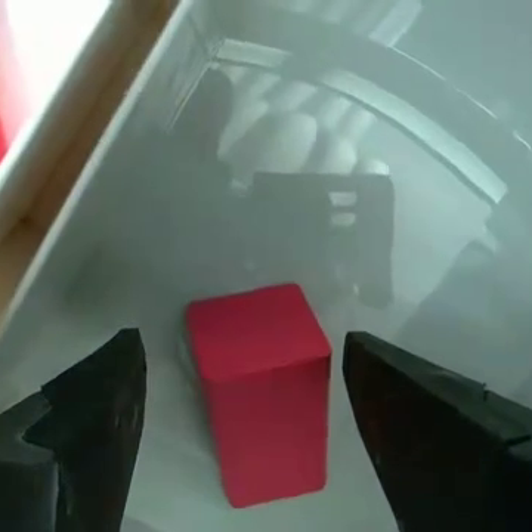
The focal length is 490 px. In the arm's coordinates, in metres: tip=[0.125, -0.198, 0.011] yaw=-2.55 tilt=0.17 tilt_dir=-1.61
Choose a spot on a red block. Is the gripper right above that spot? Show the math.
Red block: at (259, 386)
Going straight down, the gripper lands at: (249, 344)
Error right in the picture ≈ 0.001 m
Error up in the picture ≈ -0.009 m
Picture right, in the arm's axes = (cos(yaw), sin(yaw)) = (cos(-2.55), sin(-2.55)) = (-0.830, -0.558)
Picture up, in the arm's axes = (-sin(yaw), cos(yaw)) = (0.558, -0.830)
Move = error right * picture right + error up * picture up = 0.001 * (-0.830, -0.558) + (-0.009) * (0.558, -0.830) = (-0.006, 0.007) m
Goal = tip + move = (0.125, -0.198) + (-0.006, 0.007) = (0.119, -0.191) m
Length of the move = sqrt((-0.006)^2 + 0.007^2) = 0.009 m
Lined up (within 0.02 m)? 0.009 < 0.02, so yes
